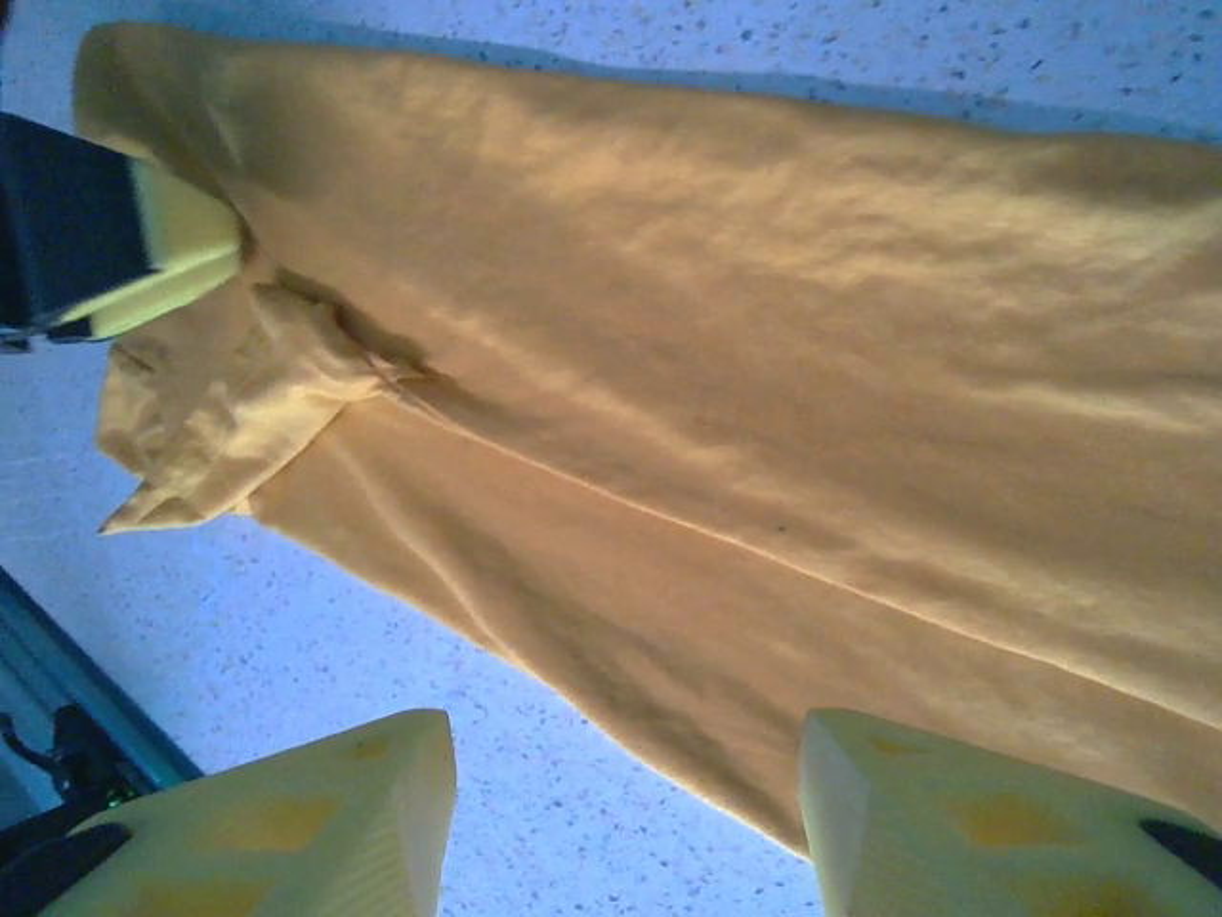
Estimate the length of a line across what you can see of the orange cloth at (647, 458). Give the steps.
Physical span ≈ 20.4 cm
Endpoints: (616, 736), (690, 92)
Span in the image = √((690 − 616)² + (736 − 92)²) = 648 px
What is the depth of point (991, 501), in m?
0.185
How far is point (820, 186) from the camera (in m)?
0.199
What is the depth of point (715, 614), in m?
0.231
